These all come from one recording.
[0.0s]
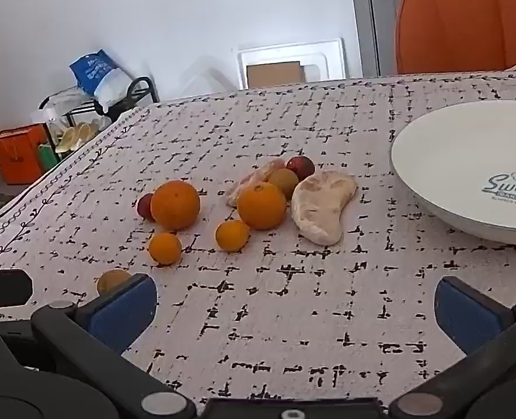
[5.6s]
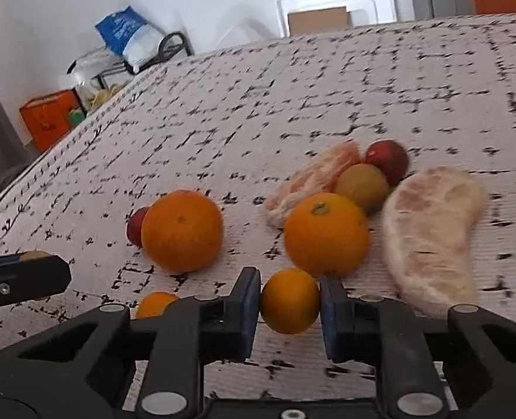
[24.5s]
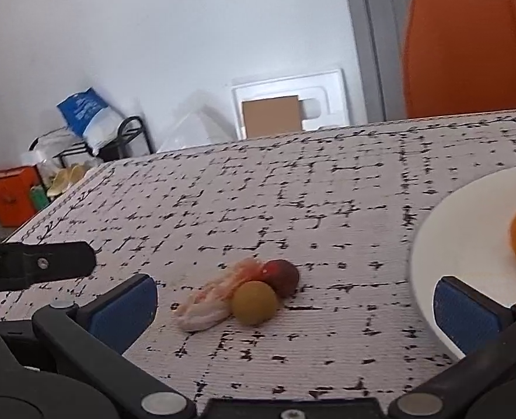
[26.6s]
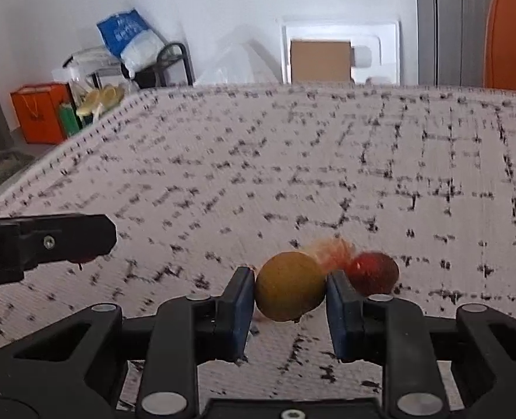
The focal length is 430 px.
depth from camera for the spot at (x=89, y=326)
84 millimetres
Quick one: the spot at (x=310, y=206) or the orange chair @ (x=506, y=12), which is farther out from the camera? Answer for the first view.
the orange chair @ (x=506, y=12)
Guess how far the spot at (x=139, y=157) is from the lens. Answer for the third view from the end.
343 millimetres
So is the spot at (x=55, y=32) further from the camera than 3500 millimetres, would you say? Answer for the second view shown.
no
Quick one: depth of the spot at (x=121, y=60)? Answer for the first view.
2027 millimetres
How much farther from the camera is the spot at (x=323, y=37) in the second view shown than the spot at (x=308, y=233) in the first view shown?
145 millimetres
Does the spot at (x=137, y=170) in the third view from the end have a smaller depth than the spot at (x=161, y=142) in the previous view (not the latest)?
yes
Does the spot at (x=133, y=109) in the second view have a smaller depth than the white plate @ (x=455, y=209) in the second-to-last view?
no
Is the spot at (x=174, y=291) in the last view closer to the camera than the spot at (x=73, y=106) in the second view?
yes
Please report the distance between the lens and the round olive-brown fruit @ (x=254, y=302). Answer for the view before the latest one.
251 millimetres
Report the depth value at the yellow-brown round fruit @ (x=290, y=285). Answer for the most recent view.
124 millimetres
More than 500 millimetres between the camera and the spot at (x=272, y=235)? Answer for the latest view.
no
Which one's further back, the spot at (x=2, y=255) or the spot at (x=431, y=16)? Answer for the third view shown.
the spot at (x=431, y=16)
